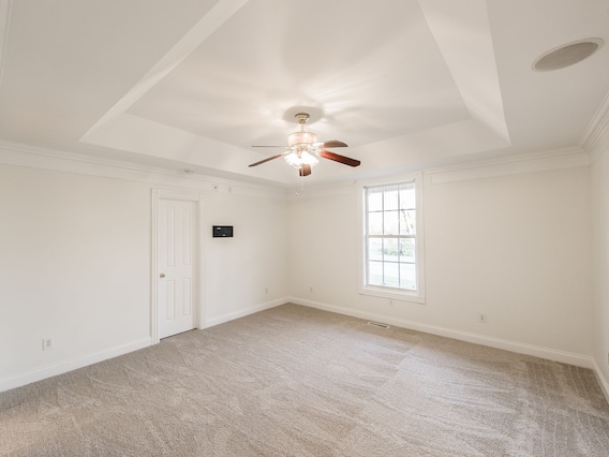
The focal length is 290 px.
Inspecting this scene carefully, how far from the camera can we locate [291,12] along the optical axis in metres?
1.67

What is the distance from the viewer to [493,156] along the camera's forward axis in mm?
3743

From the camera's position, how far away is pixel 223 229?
4867mm

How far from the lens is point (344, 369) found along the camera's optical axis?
3290mm

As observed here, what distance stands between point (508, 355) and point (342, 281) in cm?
256

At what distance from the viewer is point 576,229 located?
135 inches

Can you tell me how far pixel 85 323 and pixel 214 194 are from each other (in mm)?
2465

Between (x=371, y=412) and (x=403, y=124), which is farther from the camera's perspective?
(x=403, y=124)

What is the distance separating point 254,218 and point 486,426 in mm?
4313

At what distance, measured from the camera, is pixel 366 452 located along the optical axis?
2.10m

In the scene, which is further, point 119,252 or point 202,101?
point 119,252

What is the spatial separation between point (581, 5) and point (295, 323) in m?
4.54

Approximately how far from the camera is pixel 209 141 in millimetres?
3817

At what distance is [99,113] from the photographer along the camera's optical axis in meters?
2.28

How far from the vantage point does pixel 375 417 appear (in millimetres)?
2467

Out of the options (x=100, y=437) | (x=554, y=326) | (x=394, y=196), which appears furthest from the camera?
(x=394, y=196)

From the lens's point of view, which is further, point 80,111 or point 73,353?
point 73,353

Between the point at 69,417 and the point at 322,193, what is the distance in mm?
4577

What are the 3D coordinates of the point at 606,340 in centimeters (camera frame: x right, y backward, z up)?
(281, -284, -105)

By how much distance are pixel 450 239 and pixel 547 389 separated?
1961 mm

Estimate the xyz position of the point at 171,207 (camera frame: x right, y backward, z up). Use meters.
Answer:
(-1.97, -4.26, 0.31)

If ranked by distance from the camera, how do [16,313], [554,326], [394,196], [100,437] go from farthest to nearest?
[394,196], [554,326], [16,313], [100,437]

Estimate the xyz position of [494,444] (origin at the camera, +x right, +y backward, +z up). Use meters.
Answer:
(1.38, -2.19, -1.57)
